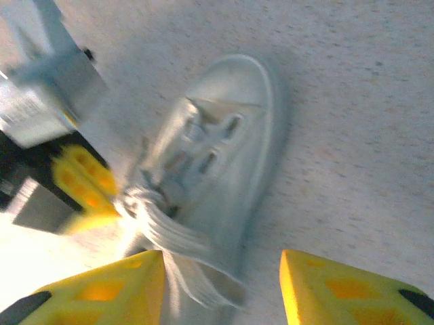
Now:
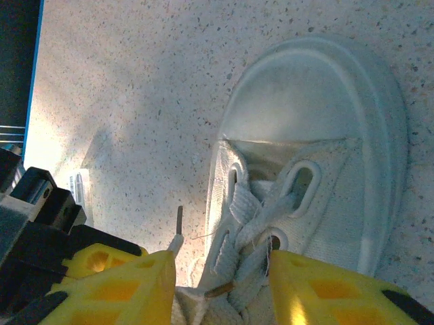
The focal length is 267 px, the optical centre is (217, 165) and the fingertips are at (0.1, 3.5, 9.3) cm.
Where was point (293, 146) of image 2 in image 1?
[232, 105]
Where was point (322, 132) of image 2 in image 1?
[249, 99]
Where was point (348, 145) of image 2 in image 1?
[262, 109]
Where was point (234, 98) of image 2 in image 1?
[199, 74]
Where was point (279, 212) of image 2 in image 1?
[219, 138]
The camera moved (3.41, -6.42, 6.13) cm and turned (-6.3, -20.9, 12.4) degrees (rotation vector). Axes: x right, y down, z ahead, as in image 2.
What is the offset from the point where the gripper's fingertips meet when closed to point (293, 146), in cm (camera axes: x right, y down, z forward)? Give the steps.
Same point in image 1: (232, 105)
Lens distortion: small
With the camera's turn undone = (232, 105) rotated by (6.3, 20.9, -12.4) degrees = (319, 53)
Shift in y = 53 - 146 = -93 px
Pixels from centre = 53 - 165 = -112 px
Depth = (focal length * move down - pixels from centre * move ahead) / shift = (267 * (-6.42) - (-112) * 6.13) / (-93) = (-1714.14 - (-686.56)) / (-93) = -1027.58 / (-93) = 11.0 cm
Right of the camera = (x - centre x) * depth / focal length = (293 - 217) * 11.0 / 267 = 3.1 cm
Down from the camera = (y - centre y) * depth / focal length = (146 - 165) * 11.0 / 267 = -0.8 cm
Offset = (right, down, depth) - fingertips = (3.1, -0.8, 11.0) - (0.1, 3.5, 9.3) = (3.0, -4.3, 1.7) cm
Between the fingers? no
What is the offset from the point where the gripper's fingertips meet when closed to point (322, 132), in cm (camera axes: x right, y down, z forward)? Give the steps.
Same point in image 1: (249, 99)
Lens distortion: small
With the camera's turn undone = (249, 99) rotated by (6.3, 20.9, -12.4) degrees = (338, 39)
Shift in y = 39 - 132 = -93 px
Pixels from centre = 39 - 165 = -126 px
Depth = (focal length * move down - pixels from centre * move ahead) / shift = (267 * (-6.42) - (-126) * 6.13) / (-93) = (-1714.14 - (-772.38)) / (-93) = -941.76 / (-93) = 10.1 cm
Right of the camera = (x - centre x) * depth / focal length = (322 - 217) * 10.1 / 267 = 4.0 cm
Down from the camera = (y - centre y) * depth / focal length = (132 - 165) * 10.1 / 267 = -1.2 cm
Offset = (right, down, depth) - fingertips = (4.0, -1.2, 10.1) - (0.1, 3.5, 9.3) = (3.9, -4.7, 0.8) cm
Between the fingers? no
